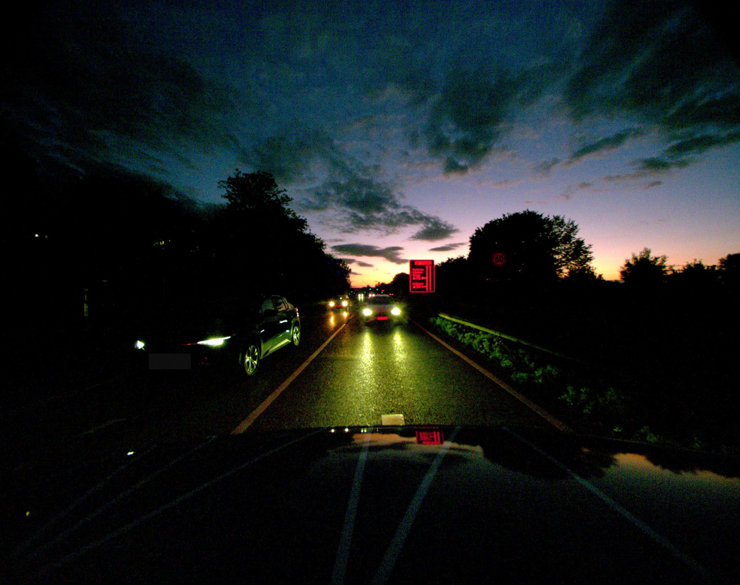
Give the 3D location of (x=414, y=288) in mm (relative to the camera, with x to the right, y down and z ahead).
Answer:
(4372, -640, 26215)

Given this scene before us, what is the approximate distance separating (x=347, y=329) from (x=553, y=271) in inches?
1057

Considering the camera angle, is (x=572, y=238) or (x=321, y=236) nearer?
(x=572, y=238)

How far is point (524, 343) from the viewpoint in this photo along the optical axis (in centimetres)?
515

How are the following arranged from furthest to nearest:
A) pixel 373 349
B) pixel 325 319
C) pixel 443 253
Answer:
pixel 443 253 → pixel 325 319 → pixel 373 349

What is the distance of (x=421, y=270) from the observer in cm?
2620

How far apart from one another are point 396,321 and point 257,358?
8.67 m

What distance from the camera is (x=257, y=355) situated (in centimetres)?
535

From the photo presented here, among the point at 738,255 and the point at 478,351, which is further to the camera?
the point at 738,255

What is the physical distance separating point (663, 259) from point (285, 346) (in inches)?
1536

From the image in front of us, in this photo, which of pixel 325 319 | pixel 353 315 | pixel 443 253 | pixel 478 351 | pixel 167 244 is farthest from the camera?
pixel 167 244

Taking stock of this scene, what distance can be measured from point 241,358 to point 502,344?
221 inches

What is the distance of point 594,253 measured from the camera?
28811 millimetres

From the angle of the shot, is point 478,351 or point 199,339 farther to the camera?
point 478,351

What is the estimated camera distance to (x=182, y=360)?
13.3 ft

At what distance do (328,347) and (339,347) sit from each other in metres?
0.34

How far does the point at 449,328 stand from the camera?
922 cm

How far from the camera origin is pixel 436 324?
34.1 feet

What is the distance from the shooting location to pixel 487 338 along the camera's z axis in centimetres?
726

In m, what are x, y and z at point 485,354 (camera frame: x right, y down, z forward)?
(2.55, 1.33, 5.83)

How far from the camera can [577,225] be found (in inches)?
1131

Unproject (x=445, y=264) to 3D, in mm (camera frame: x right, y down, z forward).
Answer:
(17331, -7170, 60941)

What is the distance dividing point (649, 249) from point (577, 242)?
7.08 meters
